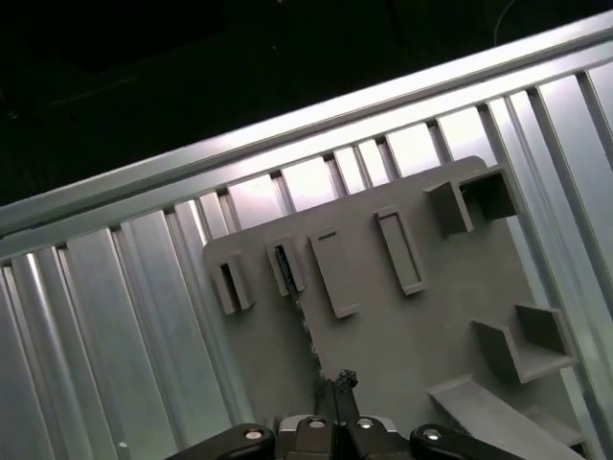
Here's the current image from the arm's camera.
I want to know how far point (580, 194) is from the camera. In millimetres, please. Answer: 274 mm.
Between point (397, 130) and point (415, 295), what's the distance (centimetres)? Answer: 11.8 cm.
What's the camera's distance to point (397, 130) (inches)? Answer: 10.8 in.
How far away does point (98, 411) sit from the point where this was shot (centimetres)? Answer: 25.6 cm.
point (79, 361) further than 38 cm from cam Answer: No.
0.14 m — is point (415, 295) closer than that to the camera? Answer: No.
